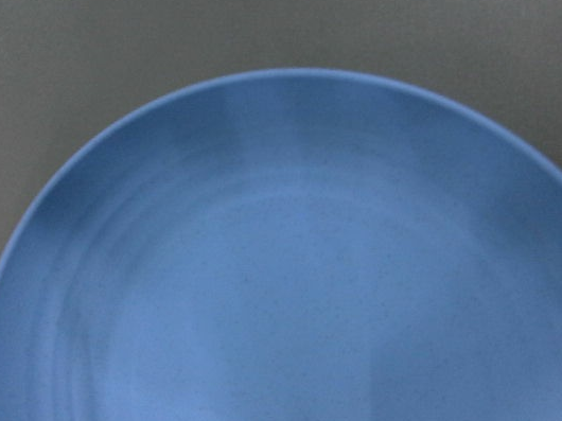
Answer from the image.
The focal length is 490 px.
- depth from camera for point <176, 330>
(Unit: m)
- Approx. 0.188 meters
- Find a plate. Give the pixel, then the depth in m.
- <303, 276>, 0.177 meters
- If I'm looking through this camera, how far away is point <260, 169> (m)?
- Approx. 0.177 meters
